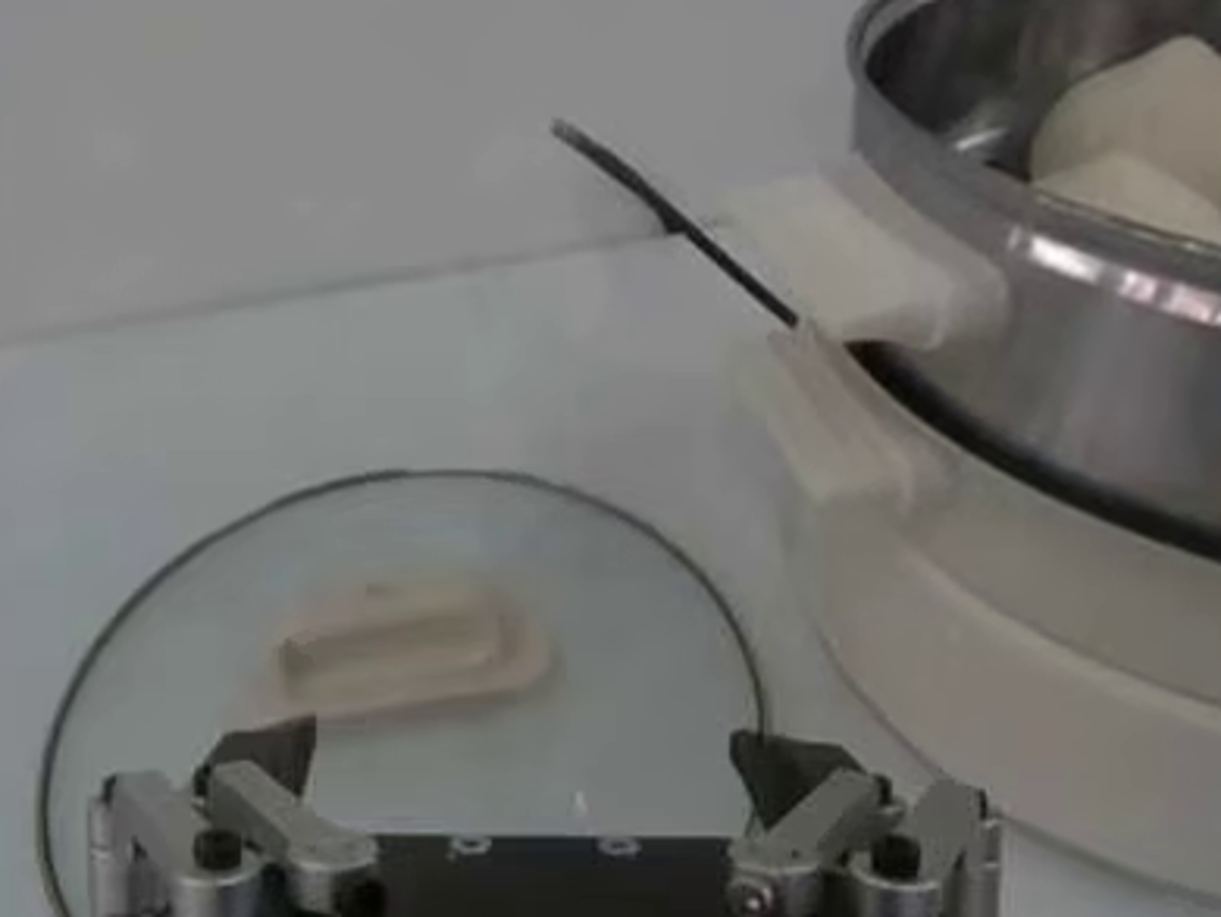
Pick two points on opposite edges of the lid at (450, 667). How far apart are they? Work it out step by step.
Actual span ≈ 28.1 cm
Endpoints: (59, 719), (738, 629)
Apparent span = √((738 − 59)² + (719 − 629)²) = 685 px
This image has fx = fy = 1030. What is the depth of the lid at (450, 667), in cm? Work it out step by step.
Distance from the camera = focal length × actual span ÷ apparent span = 1030 × 28.1 ÷ 685 = 42.3 cm
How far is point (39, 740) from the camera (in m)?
0.414
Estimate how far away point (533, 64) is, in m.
0.587
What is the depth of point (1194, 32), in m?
0.385
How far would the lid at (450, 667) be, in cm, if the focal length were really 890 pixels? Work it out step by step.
Distance from the camera = focal length × actual span ÷ apparent span = 890 × 28.1 ÷ 685 = 36.5 cm
